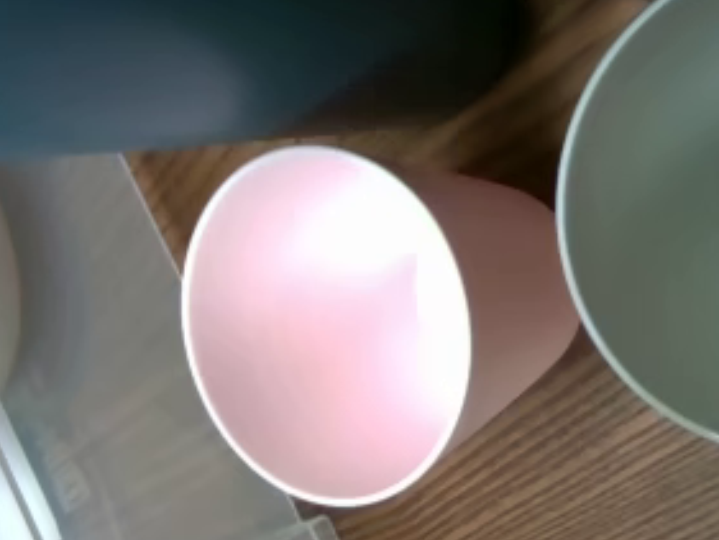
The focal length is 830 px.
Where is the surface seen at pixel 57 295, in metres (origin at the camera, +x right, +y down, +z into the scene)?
(-0.123, 0.012, 0.367)

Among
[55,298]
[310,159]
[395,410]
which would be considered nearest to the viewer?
[310,159]

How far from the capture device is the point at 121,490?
360mm

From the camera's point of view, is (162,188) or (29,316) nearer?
(162,188)

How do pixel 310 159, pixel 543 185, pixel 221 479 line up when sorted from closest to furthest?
pixel 310 159 < pixel 543 185 < pixel 221 479

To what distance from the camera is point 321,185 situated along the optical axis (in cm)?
18.7

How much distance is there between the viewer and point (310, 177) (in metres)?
0.18

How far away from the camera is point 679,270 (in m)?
0.17

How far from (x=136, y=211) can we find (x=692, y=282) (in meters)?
0.22

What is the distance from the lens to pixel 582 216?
0.451 ft

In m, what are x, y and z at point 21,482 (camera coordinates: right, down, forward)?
(-0.152, 0.098, 0.400)

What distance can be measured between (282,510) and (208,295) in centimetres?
13.6

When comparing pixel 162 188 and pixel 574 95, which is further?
pixel 162 188

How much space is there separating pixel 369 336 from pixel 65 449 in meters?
0.21

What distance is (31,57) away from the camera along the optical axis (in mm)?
120

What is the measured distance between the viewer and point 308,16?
0.15 m

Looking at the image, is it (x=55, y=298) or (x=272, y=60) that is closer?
(x=272, y=60)

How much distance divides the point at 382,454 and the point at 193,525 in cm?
17.7

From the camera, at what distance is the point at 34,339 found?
0.38 meters

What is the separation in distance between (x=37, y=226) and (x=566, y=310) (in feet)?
0.80

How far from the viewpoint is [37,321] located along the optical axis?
1.239 feet

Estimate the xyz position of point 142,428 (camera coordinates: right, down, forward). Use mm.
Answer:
(-86, 64, 347)

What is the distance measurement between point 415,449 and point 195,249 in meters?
0.07
